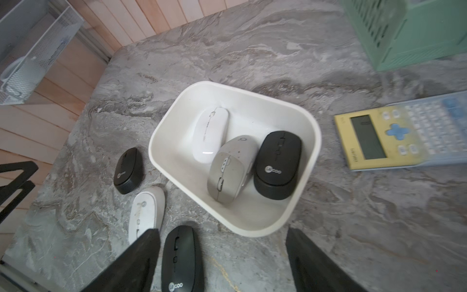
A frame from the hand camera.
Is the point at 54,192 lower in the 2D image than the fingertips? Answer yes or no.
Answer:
No
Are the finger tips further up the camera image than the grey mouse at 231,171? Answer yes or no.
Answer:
No
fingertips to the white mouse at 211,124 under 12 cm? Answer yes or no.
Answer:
No
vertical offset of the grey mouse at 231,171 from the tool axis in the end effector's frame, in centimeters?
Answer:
Down by 5.5 cm
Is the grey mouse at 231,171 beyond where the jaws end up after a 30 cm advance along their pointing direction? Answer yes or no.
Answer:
No
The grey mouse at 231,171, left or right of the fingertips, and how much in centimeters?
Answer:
Right by 0.8 cm
